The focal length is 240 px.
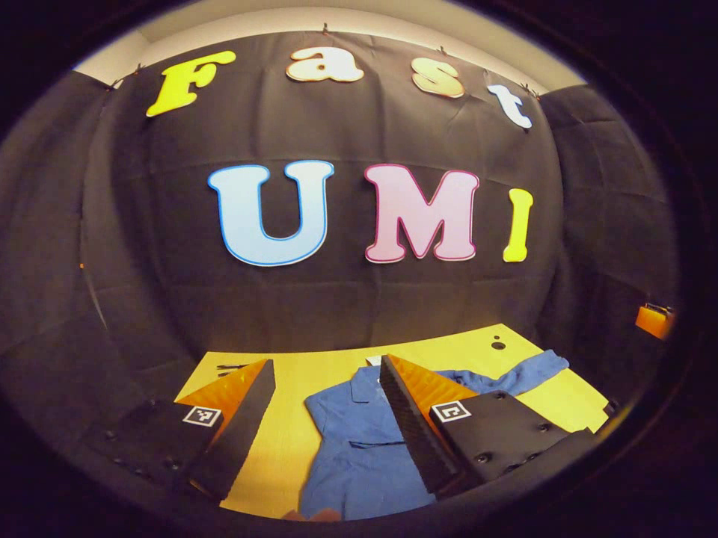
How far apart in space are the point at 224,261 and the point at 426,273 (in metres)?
0.588

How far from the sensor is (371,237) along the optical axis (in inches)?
25.28

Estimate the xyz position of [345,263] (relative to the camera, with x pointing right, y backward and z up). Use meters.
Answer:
(-0.035, -0.647, 0.017)

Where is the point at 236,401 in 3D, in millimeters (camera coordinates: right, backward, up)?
(-52, -80, -67)

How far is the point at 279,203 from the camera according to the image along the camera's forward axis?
1.825ft

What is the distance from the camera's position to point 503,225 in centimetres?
72.4

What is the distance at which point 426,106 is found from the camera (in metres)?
0.558

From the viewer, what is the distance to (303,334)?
0.687m

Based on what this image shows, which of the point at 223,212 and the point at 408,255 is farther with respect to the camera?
the point at 408,255

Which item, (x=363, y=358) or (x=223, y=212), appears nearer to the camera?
(x=223, y=212)

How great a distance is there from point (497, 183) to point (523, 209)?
0.550 feet

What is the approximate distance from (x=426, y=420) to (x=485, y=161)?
33.21 inches

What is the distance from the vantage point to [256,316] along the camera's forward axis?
634 millimetres

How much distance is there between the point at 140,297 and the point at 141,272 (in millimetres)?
91

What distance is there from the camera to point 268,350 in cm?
67.9

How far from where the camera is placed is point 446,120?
58.4cm

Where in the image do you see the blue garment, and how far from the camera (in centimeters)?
[359, 441], 34.1 centimeters

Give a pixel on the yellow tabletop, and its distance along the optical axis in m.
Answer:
[285,441], 0.354 m
